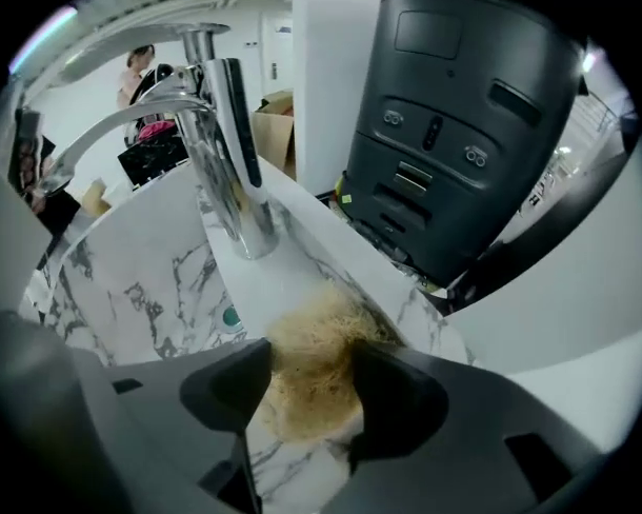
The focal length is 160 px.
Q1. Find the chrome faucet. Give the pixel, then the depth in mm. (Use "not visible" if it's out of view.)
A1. (225, 150), 84mm

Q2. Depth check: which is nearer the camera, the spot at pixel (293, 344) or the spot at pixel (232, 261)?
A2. It's the spot at pixel (293, 344).

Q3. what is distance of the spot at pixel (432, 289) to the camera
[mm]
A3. Roughly 529mm.

